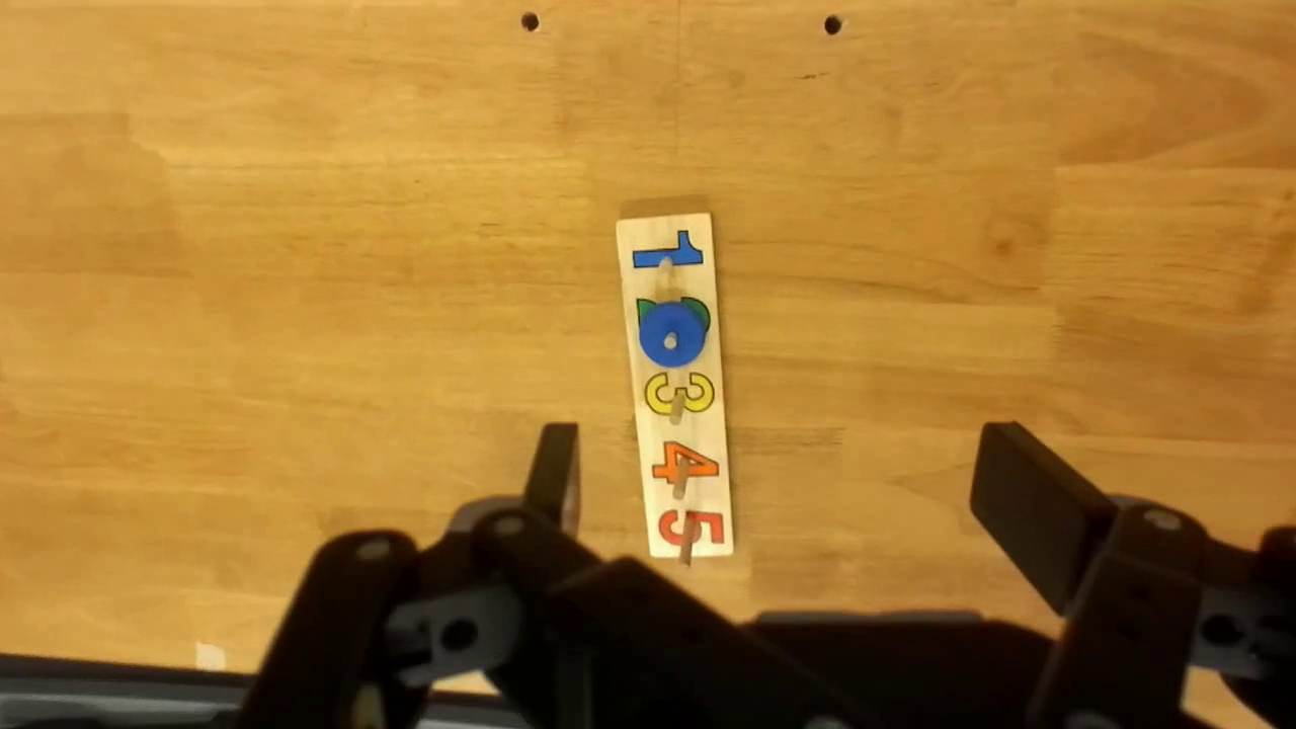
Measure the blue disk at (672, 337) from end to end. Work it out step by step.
True size ≈ 3.8 cm
Endpoints: (672, 302), (672, 367)
Apparent size = 367 - 302 = 65 px
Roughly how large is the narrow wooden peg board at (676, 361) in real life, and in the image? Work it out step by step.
True size ≈ 21.7 cm
Endpoints: (663, 216), (694, 556)
Apparent size = sqrt((694 - 663)^2 + (556 - 216)^2) = 341 px
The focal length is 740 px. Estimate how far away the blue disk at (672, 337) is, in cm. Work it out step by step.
Depth = focal length * true size / apparent size = 740 * 3.8 / 65 = 43.3 cm
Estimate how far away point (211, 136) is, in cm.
44.2
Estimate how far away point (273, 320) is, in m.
0.475
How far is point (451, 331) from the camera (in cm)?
46.3
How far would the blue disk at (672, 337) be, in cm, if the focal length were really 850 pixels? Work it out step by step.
Depth = focal length * true size / apparent size = 850 * 3.8 / 65 = 49.7 cm
